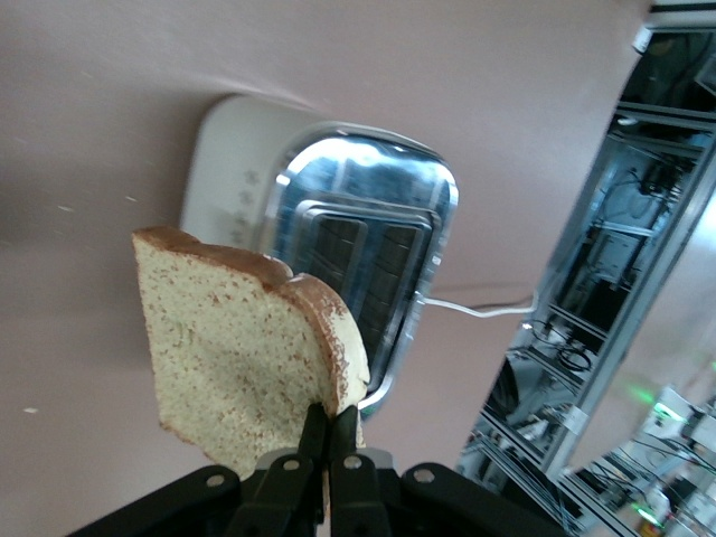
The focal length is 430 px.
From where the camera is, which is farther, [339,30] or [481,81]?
[481,81]

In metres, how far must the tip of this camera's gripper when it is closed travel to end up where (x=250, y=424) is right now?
0.041

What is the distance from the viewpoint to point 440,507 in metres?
0.098

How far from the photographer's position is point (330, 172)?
249 mm

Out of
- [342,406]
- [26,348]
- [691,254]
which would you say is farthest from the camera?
[691,254]

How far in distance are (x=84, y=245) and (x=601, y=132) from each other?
74.1 centimetres

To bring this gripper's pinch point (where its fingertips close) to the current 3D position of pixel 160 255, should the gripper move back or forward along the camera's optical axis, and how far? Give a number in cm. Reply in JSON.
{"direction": "forward", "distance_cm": 2.3}

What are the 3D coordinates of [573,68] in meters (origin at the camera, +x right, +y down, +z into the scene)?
(0.297, -0.282, 0.600)

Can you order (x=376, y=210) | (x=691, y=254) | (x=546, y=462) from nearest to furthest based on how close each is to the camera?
(x=376, y=210) < (x=691, y=254) < (x=546, y=462)

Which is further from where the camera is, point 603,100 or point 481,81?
point 603,100

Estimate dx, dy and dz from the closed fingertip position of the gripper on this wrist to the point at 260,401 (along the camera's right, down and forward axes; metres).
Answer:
(-0.030, -0.007, 0.011)

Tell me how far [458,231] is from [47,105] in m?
0.476

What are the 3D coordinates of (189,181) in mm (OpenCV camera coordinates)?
(-150, -78, 379)

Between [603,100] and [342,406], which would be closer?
[342,406]

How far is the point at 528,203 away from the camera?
0.674 meters

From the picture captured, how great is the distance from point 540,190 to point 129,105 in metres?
0.577

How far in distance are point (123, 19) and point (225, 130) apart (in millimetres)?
105

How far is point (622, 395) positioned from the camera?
1385mm

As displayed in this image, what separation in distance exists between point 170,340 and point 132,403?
1.011ft

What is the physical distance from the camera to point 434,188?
30.0 cm

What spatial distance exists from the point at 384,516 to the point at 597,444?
5.550 ft

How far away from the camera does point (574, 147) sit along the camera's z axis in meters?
0.678

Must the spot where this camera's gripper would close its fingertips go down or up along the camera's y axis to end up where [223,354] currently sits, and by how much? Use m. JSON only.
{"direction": "up", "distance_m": 0.024}

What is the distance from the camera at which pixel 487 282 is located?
0.703 m

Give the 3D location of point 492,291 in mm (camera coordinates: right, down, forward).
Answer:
(220, 35, 723)

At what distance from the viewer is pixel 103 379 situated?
0.419m

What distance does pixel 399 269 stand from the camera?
326mm
